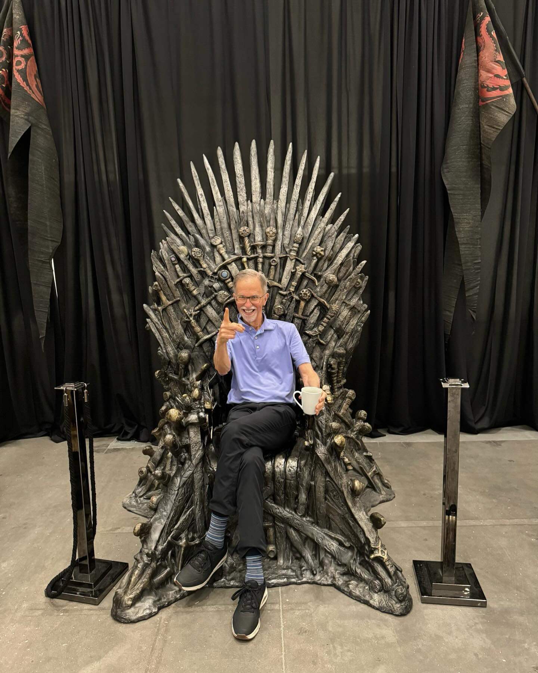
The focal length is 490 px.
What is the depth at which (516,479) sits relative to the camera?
314 centimetres

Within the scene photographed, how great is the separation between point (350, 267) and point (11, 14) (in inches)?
116

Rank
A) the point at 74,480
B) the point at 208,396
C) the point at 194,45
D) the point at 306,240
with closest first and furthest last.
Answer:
the point at 74,480 < the point at 208,396 < the point at 306,240 < the point at 194,45

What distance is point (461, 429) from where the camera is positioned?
3.93 meters

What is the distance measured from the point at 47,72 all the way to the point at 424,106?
8.87ft

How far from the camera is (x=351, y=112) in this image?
138 inches

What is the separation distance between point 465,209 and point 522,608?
2479 mm

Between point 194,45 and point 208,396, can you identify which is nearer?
point 208,396

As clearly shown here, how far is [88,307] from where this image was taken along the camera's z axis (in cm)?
366

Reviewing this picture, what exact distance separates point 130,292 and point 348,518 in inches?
93.2

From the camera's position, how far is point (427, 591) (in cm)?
206

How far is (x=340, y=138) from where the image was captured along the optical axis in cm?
353

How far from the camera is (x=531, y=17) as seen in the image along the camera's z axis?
3.42 metres

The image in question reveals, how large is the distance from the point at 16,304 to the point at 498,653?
3.70 metres

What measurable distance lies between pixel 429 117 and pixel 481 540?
2.79 metres

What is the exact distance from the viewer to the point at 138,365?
3.78 metres

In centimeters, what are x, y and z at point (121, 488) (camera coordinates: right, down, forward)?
(-94, 96, 311)

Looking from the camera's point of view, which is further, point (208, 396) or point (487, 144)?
point (487, 144)

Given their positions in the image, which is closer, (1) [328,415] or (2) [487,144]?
(1) [328,415]

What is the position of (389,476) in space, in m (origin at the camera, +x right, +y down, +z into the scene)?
(0.79, 0.92, 3.19)

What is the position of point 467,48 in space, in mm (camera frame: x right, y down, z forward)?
(1335, -1939, 3289)

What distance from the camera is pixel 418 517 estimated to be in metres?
2.71

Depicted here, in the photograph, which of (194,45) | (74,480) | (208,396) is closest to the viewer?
(74,480)
